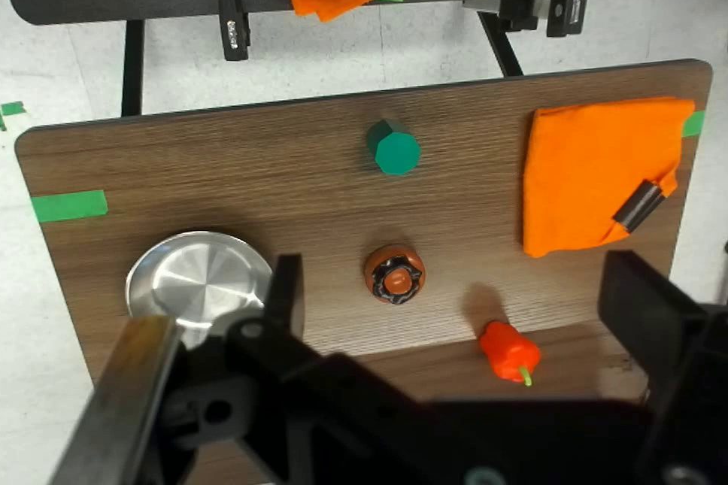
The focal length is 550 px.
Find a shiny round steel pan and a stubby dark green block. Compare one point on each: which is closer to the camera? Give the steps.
Shiny round steel pan: pixel (200, 275), depth ≈ 52.4 cm
Stubby dark green block: pixel (390, 141), depth ≈ 47.0 cm
Depths: 47.0 < 52.4
Closer: stubby dark green block
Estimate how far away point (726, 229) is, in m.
1.553
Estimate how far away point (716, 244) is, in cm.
157.2
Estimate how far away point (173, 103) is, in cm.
114.2
